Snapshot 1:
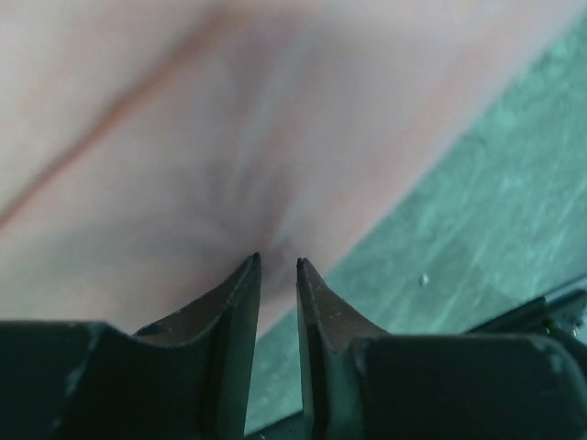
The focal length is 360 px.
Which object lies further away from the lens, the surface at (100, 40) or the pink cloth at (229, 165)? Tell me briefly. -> The pink cloth at (229, 165).
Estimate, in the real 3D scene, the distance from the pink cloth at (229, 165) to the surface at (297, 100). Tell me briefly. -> Estimated: 35 mm.
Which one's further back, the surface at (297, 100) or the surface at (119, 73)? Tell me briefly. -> The surface at (297, 100) is deeper.
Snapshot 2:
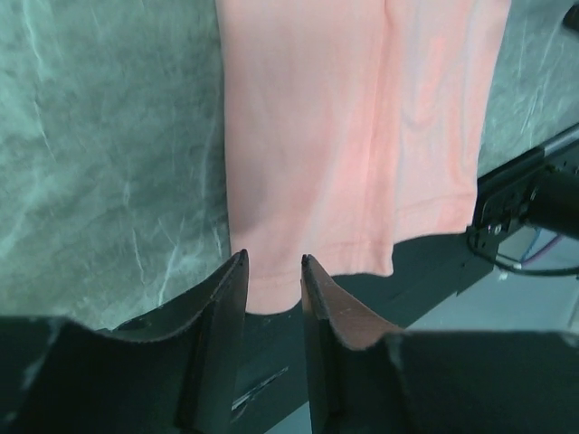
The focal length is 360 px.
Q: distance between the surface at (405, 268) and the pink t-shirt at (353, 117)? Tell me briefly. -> Roughly 148 mm.
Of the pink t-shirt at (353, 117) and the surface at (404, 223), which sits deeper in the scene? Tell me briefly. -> It would be the surface at (404, 223).
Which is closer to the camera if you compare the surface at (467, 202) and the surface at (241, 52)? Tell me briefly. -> The surface at (241, 52) is nearer.
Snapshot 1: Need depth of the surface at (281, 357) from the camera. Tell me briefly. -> Roughly 193 mm from the viewpoint.
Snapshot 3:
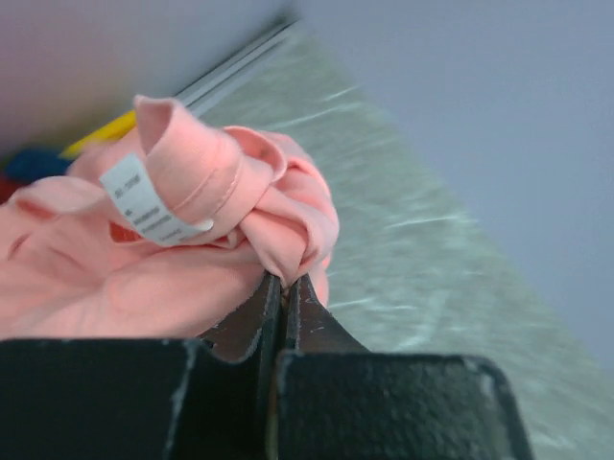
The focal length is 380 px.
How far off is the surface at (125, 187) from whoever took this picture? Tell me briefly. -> Close to 124 mm.
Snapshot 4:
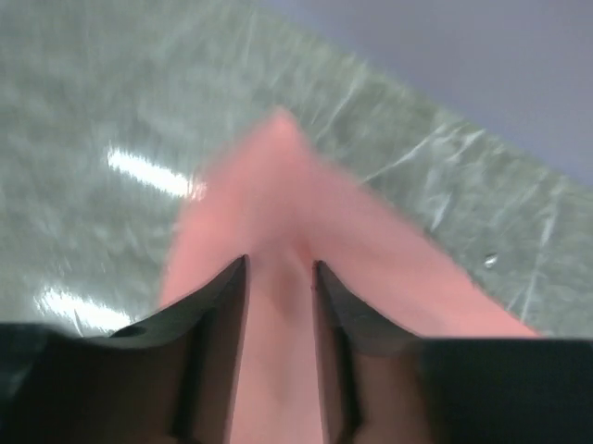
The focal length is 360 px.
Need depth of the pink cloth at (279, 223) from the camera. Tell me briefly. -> Estimated at 257 mm.
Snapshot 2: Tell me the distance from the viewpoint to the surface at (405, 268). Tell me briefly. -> It's 302 mm away.
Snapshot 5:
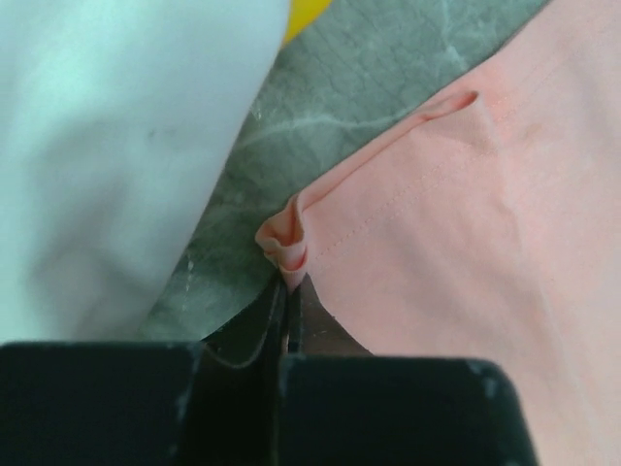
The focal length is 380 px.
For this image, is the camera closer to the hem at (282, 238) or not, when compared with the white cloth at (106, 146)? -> no
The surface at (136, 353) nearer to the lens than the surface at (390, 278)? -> yes
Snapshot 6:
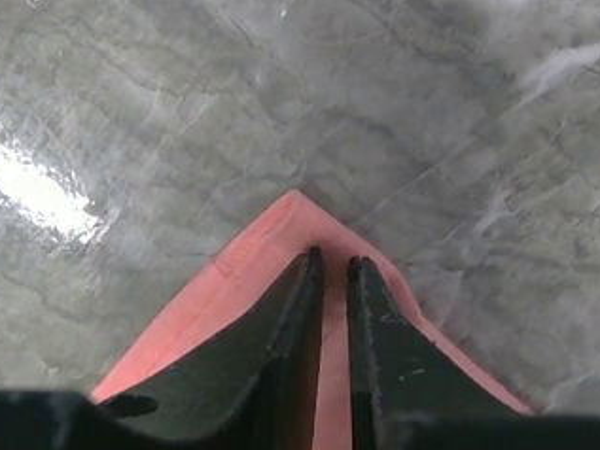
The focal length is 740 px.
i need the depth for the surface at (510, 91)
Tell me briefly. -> It's 145 mm away.
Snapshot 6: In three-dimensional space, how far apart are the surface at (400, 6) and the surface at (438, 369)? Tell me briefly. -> Estimated: 78 mm.
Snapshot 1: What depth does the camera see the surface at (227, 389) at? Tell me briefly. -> That's 94 mm.
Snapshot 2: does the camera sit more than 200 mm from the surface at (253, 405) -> yes
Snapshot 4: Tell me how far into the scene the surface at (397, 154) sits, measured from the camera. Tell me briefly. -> Approximately 271 mm.
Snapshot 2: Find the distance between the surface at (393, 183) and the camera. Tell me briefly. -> That's 238 mm.
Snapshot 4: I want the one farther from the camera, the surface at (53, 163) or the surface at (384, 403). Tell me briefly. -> The farther one is the surface at (53, 163).
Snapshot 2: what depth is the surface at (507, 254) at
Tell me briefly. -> About 410 mm from the camera.
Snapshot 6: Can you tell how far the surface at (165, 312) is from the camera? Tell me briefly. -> 158 mm, roughly.
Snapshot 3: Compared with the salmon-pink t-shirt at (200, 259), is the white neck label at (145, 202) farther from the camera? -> no
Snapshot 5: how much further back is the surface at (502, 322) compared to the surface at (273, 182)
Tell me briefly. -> Just about 43 mm.
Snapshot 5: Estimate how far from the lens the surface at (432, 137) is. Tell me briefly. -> That's 157 mm.
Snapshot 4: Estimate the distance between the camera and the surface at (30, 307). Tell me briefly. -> I'd estimate 235 mm.
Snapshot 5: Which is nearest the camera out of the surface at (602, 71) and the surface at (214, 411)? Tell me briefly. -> The surface at (214, 411), it seems.
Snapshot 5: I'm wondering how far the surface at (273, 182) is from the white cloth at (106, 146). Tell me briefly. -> They're about 58 mm apart.
